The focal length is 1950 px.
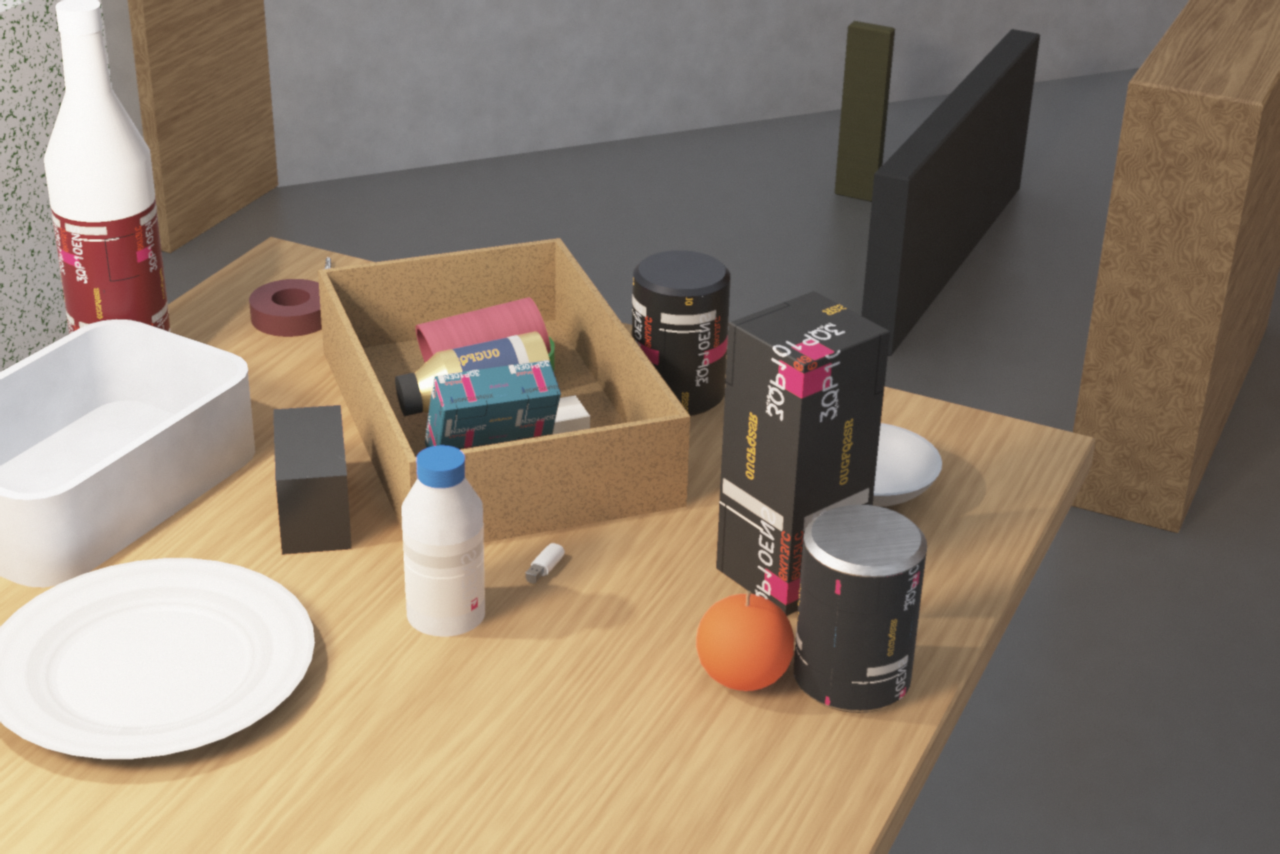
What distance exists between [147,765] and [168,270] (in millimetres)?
2759

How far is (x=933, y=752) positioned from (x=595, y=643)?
226mm

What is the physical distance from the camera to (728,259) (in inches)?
152.85

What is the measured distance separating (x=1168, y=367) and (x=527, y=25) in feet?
5.842

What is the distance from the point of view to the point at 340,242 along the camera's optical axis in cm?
390.9

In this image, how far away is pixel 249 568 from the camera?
131.8cm

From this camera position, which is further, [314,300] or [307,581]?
[314,300]

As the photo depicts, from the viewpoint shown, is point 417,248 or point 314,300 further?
point 417,248

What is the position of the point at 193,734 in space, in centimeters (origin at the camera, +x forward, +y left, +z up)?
(115.0, 26.3, -18.1)

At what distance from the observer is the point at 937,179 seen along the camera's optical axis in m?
3.544

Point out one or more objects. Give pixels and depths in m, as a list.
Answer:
- plug [544, 562]: 1.314 m

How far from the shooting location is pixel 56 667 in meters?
1.215

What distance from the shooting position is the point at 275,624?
1246mm

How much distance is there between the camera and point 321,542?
1333 mm

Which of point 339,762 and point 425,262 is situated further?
point 425,262

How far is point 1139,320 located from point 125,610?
200.9 centimetres

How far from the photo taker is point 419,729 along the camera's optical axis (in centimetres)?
117.9

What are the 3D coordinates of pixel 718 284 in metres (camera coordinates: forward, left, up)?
(1.458, -0.059, 0.107)
